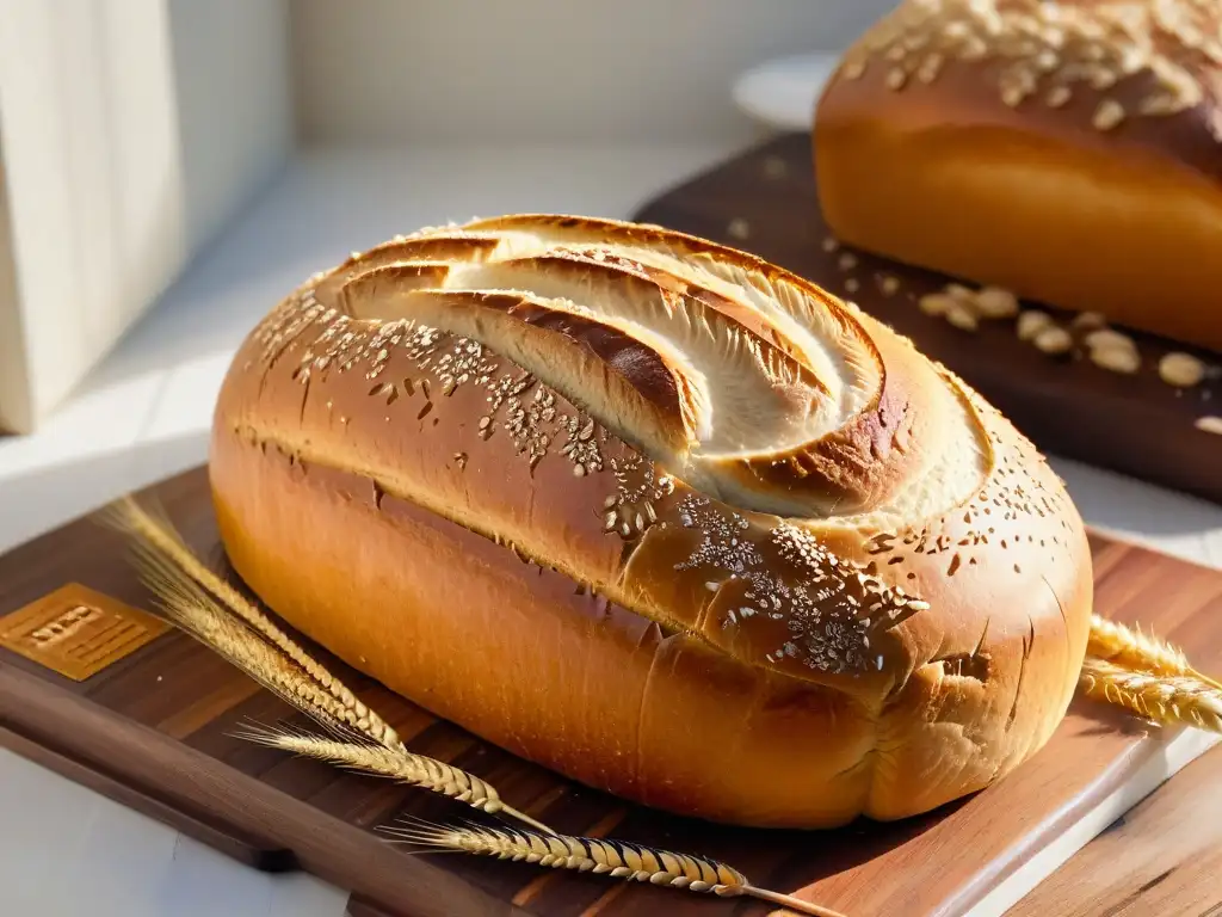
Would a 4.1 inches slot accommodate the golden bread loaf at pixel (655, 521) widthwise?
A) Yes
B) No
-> B
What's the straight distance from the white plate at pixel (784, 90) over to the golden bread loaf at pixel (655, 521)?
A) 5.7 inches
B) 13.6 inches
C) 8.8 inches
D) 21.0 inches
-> D
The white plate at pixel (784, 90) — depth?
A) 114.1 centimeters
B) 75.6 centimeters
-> A
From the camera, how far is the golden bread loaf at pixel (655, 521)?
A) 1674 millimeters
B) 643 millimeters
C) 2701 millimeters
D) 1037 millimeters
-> B
